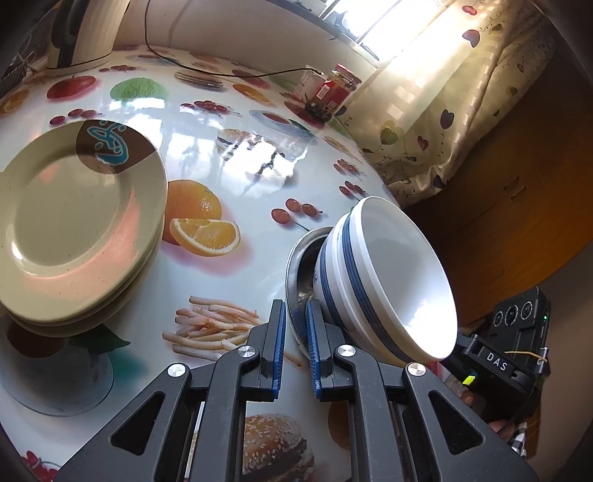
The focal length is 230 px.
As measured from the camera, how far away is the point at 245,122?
0.274 meters

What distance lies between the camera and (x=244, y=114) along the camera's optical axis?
0.934 ft

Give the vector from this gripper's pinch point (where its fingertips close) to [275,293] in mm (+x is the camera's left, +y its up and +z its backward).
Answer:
(14, 1, -38)

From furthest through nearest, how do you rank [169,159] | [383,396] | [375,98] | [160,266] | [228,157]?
[375,98]
[228,157]
[169,159]
[160,266]
[383,396]

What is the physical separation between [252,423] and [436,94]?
0.746 meters

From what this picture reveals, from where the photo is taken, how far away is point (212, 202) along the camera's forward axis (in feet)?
0.583

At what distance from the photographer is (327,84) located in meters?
0.377

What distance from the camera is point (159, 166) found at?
0.400ft

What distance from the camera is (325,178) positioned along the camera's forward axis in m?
0.304

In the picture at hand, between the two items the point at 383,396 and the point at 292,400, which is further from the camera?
the point at 292,400

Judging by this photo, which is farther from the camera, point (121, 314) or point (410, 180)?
point (410, 180)

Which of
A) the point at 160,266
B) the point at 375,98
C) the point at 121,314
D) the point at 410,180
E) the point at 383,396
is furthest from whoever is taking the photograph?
the point at 410,180

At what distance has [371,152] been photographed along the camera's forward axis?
601 mm

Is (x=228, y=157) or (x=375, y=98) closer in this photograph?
(x=228, y=157)

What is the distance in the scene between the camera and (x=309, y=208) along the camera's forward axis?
0.245 m

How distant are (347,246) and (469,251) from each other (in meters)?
0.990

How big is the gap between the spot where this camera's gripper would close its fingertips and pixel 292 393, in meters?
0.063

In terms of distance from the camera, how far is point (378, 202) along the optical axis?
0.479 ft

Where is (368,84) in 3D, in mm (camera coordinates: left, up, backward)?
(-209, 465, -499)

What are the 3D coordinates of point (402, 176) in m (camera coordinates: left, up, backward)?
(-0.338, 0.226, -0.633)

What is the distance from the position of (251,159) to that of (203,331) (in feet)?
0.612

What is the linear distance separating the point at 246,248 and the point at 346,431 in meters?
0.168

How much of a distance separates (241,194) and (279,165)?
0.270 ft

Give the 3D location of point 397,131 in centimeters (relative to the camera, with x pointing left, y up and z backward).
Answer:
(-27.9, 31.9, -51.8)

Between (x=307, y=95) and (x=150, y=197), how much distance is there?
0.478m

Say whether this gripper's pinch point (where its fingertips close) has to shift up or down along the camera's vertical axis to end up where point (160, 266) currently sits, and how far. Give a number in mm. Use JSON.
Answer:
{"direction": "up", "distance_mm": 24}

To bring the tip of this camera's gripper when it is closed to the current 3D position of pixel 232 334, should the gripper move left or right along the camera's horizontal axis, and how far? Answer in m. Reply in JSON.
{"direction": "left", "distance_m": 0.040}
